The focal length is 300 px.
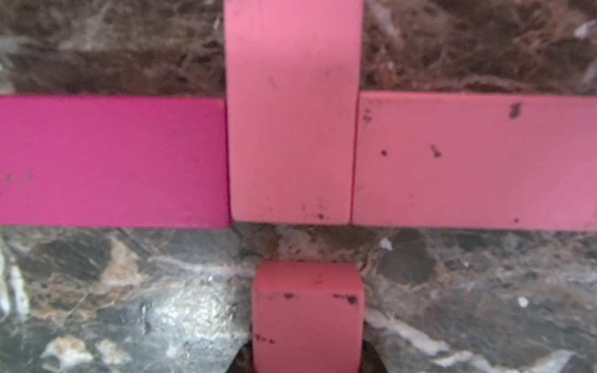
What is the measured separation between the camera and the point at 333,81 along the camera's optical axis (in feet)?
0.21

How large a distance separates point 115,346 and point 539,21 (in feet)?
0.49

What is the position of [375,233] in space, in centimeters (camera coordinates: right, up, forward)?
(2.3, -1.3, 8.8)

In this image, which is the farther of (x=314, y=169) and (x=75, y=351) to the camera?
(x=75, y=351)

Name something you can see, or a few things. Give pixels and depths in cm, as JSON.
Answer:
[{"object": "long pink block", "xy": [294, 66], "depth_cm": 6.4}, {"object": "magenta block", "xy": [95, 161], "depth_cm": 7.0}]

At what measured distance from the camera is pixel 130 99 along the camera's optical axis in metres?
0.07

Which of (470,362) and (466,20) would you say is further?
(470,362)

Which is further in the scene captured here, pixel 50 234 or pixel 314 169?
pixel 50 234

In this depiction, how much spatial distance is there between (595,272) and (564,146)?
0.05 m

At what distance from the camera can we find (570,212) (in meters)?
0.07

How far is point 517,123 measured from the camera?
66mm

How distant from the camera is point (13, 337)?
3.88 inches

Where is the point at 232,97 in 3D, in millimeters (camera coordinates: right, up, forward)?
(-14, 18, 66)

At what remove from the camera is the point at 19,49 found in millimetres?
79

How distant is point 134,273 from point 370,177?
0.07 meters

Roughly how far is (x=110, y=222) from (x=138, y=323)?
40 mm

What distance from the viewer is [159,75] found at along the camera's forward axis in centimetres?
7.9

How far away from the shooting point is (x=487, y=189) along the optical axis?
0.07 metres
